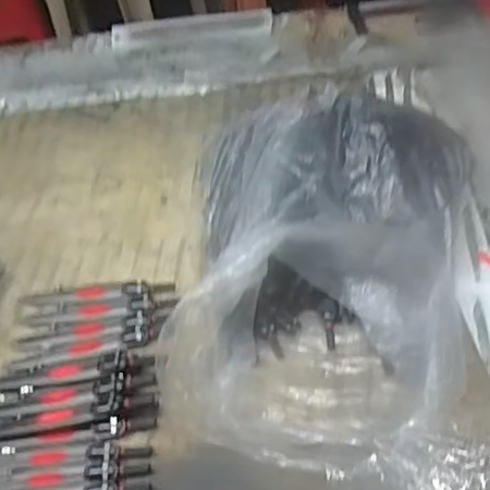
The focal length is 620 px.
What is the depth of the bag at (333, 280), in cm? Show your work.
Edge pixels: (335, 93), (333, 472)
Actual span: about 28.5 cm
Apparent span = sqrt((335 - 333)^2 + (472 - 93)^2) = 379 px
Distance = focal length * actual span / apparent span = 620 * 28.5 / 379 = 46.6 cm
